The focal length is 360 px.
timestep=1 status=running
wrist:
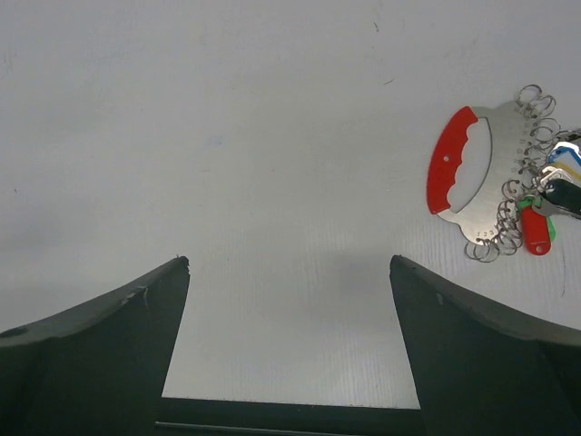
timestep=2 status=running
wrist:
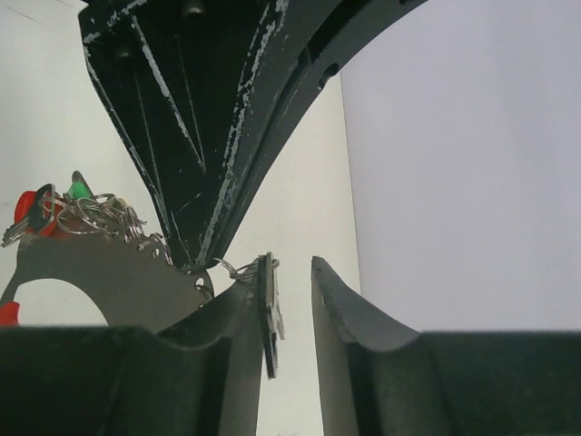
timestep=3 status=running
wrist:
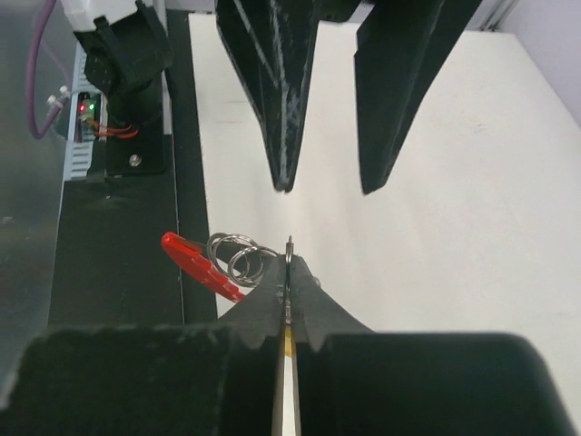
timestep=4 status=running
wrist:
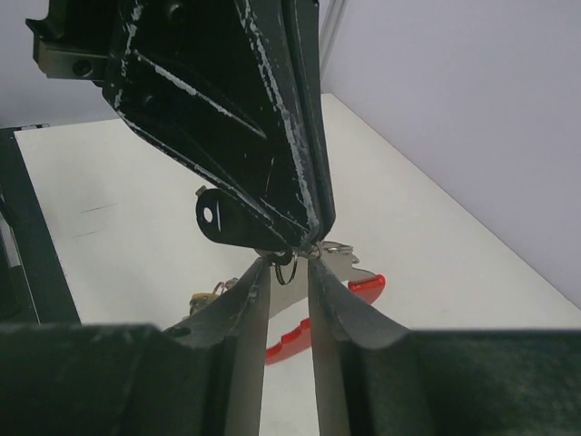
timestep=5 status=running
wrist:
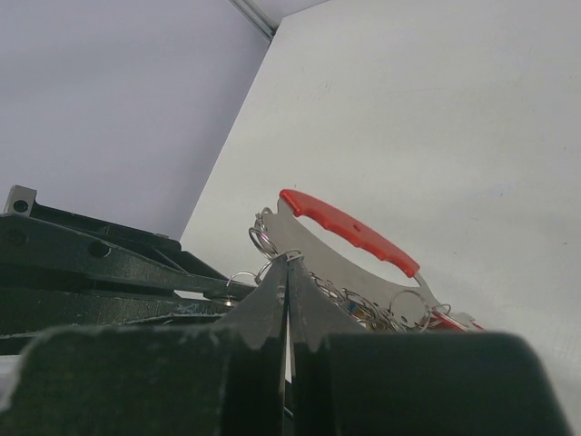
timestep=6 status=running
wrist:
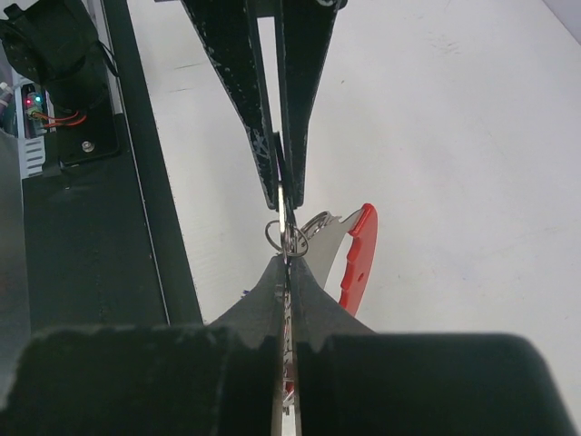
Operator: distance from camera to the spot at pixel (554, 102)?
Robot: In this image, the depth of the spot at pixel (554, 102) is roughly 54 centimetres.
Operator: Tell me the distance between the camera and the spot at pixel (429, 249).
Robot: The range from the camera to the spot at pixel (429, 249) is 42 centimetres.
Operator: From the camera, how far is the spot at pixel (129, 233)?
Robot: Relative to the camera, the spot at pixel (129, 233) sits at a depth of 40 centimetres.
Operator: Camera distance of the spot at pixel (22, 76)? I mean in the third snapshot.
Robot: The spot at pixel (22, 76) lies at roughly 48 centimetres from the camera.
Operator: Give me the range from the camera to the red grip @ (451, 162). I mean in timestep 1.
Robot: The depth of the red grip @ (451, 162) is 36 centimetres.
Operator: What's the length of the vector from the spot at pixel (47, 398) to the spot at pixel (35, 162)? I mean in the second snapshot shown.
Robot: From the spot at pixel (47, 398) to the spot at pixel (35, 162) it is 45 centimetres.
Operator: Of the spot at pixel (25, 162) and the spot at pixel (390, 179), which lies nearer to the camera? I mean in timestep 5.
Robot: Of the spot at pixel (390, 179) and the spot at pixel (25, 162), the one nearer the lens is the spot at pixel (390, 179).
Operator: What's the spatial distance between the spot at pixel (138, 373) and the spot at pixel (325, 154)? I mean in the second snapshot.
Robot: Between the spot at pixel (138, 373) and the spot at pixel (325, 154), the distance is 80 centimetres.
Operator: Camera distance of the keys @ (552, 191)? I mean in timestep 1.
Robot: The photo places the keys @ (552, 191) at a depth of 33 centimetres.
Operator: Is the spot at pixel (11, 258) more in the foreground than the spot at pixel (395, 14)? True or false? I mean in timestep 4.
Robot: True.
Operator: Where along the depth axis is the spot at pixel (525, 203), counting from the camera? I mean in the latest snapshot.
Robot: The z-distance from the camera to the spot at pixel (525, 203) is 46 centimetres.
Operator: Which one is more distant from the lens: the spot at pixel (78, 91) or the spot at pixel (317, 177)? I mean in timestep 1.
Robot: Seen from the camera, of the spot at pixel (78, 91) and the spot at pixel (317, 177) the further one is the spot at pixel (78, 91).
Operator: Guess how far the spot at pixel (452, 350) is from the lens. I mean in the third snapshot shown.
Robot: The distance from the camera to the spot at pixel (452, 350) is 3 centimetres.
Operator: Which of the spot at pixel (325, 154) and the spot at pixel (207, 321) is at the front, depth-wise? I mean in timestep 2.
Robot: Looking at the spot at pixel (325, 154) and the spot at pixel (207, 321), what sits nearer the lens is the spot at pixel (207, 321).
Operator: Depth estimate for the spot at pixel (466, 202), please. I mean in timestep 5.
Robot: The range from the camera to the spot at pixel (466, 202) is 40 centimetres.
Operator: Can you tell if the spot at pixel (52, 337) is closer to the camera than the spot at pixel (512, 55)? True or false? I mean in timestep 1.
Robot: True.
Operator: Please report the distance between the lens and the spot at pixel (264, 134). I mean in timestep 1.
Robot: The spot at pixel (264, 134) is at a depth of 41 centimetres.
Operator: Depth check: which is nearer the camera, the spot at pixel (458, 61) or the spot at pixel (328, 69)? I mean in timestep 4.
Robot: From the camera's viewpoint, the closer of the spot at pixel (458, 61) and the spot at pixel (328, 69) is the spot at pixel (458, 61).
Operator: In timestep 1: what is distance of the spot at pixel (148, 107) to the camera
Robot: Looking through the camera, the spot at pixel (148, 107) is about 46 centimetres away.
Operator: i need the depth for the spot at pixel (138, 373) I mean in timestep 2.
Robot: The spot at pixel (138, 373) has a depth from the camera of 4 centimetres.
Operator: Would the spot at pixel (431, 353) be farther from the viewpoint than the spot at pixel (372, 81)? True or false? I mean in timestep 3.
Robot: False.
